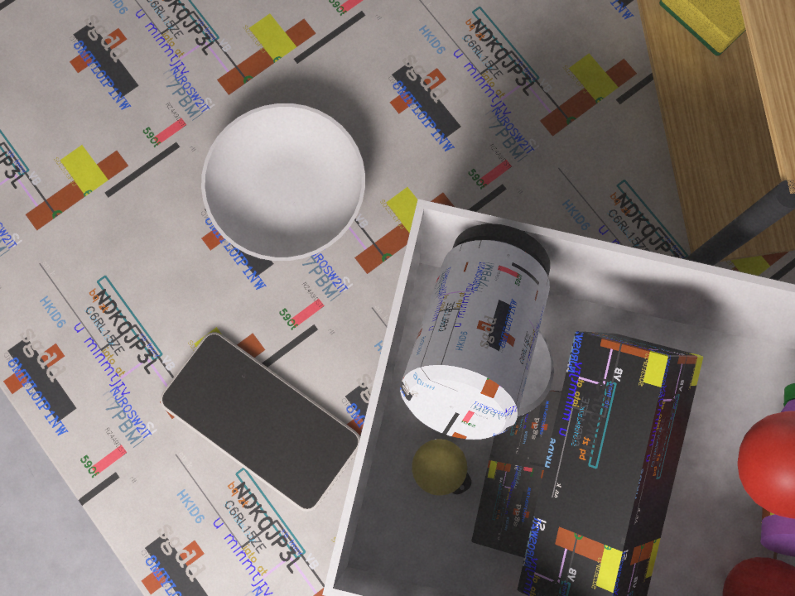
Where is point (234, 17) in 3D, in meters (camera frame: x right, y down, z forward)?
(-0.141, -0.243, 0.873)

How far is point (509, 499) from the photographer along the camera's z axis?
2.398 ft

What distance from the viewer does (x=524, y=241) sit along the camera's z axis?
654mm

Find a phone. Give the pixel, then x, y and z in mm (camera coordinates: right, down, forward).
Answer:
(261, 421), at (-108, 99, 801)

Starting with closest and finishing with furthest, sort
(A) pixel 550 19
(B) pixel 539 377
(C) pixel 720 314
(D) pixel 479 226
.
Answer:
(D) pixel 479 226 < (B) pixel 539 377 < (C) pixel 720 314 < (A) pixel 550 19

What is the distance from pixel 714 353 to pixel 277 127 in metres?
0.403

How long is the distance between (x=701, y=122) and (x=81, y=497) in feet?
1.945

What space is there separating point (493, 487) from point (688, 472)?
16.7cm

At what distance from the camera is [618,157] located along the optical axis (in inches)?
33.40

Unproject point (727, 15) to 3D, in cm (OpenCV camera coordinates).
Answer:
(27.1, -23.2, 82.7)

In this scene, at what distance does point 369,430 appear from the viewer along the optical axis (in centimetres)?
63.9

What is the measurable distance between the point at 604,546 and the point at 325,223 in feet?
1.132

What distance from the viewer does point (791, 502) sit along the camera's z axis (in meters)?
0.667

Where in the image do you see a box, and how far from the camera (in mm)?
[609, 468], 650 mm

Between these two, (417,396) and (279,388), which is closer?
(417,396)

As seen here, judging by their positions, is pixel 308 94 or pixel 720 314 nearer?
pixel 720 314

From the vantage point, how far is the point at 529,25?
87.0 centimetres

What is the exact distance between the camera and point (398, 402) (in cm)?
80.9

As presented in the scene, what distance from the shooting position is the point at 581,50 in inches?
34.10
